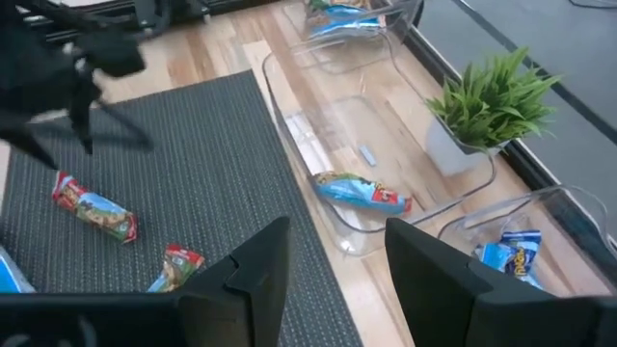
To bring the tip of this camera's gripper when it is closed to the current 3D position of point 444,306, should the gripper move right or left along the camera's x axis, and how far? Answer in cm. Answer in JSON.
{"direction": "right", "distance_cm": 2.0}

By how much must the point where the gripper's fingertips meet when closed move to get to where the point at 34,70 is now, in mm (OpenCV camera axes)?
(-192, -87, 95)

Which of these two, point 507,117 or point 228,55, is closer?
point 507,117

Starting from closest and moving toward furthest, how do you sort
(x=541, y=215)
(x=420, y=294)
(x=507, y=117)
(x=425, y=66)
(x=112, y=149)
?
(x=420, y=294)
(x=507, y=117)
(x=541, y=215)
(x=112, y=149)
(x=425, y=66)

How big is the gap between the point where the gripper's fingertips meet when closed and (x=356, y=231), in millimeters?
277

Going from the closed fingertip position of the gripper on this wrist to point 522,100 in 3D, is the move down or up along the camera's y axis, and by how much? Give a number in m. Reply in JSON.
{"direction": "up", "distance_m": 0.093}

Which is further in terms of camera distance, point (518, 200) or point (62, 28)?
point (62, 28)

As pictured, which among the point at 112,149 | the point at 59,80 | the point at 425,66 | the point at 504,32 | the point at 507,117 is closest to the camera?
the point at 59,80

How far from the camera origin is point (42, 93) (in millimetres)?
214

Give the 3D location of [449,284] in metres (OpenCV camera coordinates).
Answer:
(0.030, 0.023, 0.067)

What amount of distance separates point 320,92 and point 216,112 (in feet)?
0.540

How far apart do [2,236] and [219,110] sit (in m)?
0.305

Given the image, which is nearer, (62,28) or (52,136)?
(52,136)

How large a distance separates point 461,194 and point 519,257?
0.099 m

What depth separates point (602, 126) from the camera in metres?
1.590

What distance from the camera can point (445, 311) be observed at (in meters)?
0.069

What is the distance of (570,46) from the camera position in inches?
75.45

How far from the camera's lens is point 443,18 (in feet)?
6.751

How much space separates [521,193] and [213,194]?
15.78 inches

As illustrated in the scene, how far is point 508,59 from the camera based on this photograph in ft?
0.993

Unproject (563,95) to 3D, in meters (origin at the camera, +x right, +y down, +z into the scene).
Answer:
(1.392, -0.437, 1.702)

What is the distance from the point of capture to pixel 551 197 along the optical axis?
39.6cm

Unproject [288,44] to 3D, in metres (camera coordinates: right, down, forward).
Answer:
(-0.038, -0.234, 0.559)

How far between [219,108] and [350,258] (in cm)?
29.6

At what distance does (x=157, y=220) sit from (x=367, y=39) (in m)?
0.446

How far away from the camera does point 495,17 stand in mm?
2068

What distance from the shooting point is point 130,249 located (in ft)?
1.191
